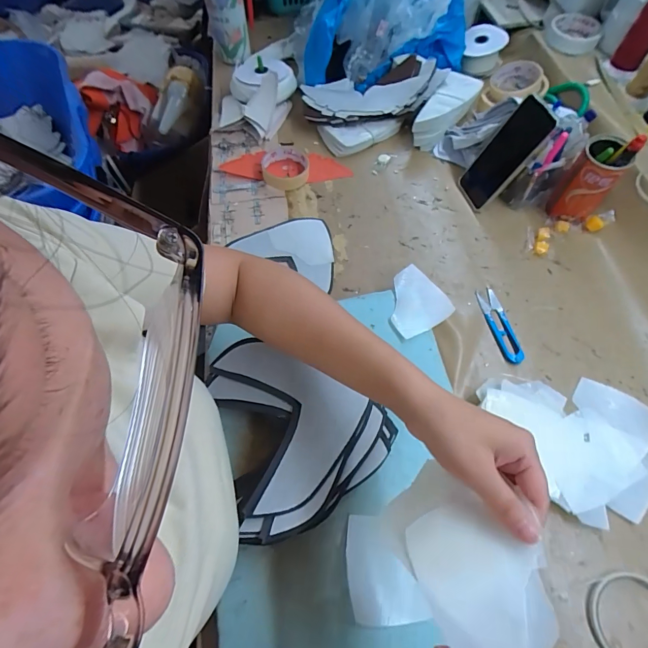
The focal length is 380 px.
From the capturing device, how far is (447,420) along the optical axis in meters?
0.28

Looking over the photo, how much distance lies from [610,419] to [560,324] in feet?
0.45

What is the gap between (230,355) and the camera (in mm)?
450

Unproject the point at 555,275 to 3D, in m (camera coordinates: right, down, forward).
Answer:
(0.347, -0.073, 0.570)

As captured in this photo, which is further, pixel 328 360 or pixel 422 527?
pixel 328 360

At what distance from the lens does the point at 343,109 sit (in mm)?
703

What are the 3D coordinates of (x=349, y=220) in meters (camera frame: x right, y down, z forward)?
(0.043, -0.173, 0.639)

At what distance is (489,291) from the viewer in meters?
0.56

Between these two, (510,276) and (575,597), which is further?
(510,276)

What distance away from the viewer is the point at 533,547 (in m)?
0.26

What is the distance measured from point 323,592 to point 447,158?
2.249ft

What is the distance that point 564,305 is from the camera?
548 millimetres

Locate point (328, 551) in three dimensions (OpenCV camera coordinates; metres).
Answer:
(0.004, 0.235, 0.394)

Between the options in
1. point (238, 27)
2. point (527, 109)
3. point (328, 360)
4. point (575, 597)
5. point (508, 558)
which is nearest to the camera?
point (508, 558)

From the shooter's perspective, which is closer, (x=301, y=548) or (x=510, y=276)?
(x=301, y=548)

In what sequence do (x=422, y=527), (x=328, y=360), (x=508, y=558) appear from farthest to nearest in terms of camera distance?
(x=328, y=360), (x=422, y=527), (x=508, y=558)

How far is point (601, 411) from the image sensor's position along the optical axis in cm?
47.2

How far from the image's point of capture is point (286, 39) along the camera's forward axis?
821 mm

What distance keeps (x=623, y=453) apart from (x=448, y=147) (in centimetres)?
54.8

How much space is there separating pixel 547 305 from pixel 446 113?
0.37 metres

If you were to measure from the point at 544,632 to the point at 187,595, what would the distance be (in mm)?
229

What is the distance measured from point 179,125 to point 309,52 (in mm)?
464

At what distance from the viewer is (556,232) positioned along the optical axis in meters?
0.59
